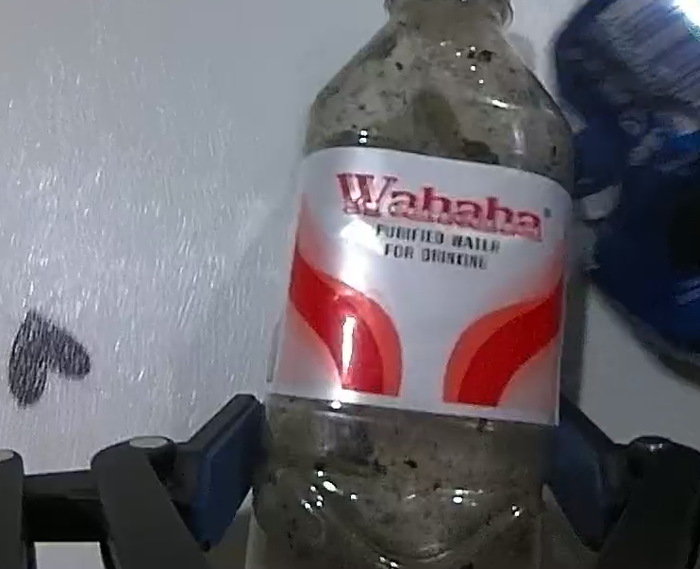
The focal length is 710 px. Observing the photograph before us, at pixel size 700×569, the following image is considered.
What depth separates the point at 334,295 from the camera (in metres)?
0.127

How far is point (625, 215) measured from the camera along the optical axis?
16.7 centimetres

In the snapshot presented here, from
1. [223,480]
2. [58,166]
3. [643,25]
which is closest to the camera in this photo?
[223,480]

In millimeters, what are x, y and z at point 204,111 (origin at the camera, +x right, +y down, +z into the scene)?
(-43, -50, 197)

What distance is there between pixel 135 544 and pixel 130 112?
0.149 m

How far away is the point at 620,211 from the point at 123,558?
5.59 inches

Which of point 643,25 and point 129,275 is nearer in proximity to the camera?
point 643,25

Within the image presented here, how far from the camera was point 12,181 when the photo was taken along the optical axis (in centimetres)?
19.0

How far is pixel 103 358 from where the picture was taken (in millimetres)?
184

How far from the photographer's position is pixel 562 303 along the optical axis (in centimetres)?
13.4

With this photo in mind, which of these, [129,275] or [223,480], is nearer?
[223,480]

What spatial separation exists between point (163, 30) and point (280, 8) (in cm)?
3.7

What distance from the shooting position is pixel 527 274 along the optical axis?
0.420 feet

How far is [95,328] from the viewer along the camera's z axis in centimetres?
18.5

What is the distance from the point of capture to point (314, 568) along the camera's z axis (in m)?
0.115

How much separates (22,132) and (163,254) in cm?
6.0

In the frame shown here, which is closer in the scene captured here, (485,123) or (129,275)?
(485,123)

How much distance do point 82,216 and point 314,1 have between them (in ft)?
0.313

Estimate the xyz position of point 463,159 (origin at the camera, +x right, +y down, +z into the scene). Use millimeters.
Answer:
(21, -23, 128)

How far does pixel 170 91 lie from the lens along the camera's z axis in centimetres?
19.8

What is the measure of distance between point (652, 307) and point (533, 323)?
0.193 feet

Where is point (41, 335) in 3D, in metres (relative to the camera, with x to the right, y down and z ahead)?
(-0.087, 0.015, 0.184)

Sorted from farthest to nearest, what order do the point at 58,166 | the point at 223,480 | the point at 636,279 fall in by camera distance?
the point at 58,166 → the point at 636,279 → the point at 223,480
